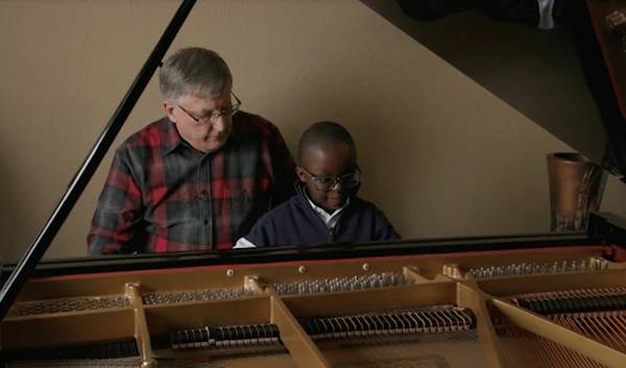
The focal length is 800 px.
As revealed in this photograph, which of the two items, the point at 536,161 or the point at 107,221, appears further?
the point at 536,161

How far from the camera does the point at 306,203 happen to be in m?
2.24

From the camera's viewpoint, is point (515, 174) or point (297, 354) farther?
point (515, 174)

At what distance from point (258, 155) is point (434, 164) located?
2.62ft

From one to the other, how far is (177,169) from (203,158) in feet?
0.27

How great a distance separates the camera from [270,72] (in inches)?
107

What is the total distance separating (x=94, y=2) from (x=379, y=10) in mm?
1004

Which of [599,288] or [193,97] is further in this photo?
[193,97]

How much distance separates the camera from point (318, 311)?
4.74ft

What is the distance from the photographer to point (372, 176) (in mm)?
2910

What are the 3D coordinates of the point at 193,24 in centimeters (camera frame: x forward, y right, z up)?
(263, -39, 53)

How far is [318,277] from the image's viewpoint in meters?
1.56

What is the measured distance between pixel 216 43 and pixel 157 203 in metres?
0.61

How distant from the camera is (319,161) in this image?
7.32 feet

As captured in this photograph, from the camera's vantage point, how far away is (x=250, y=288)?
150cm

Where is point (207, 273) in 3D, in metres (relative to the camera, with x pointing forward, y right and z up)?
(1.50, -0.20, -0.17)

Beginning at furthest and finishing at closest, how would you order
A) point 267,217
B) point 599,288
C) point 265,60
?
point 265,60 → point 267,217 → point 599,288

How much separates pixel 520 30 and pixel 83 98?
1480mm

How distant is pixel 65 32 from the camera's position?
253cm

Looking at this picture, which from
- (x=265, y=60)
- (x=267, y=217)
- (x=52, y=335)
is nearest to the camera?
(x=52, y=335)

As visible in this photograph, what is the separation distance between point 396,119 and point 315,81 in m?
0.34

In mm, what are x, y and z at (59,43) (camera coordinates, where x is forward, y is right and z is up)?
(2531, -804, 448)

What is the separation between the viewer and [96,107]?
259 cm
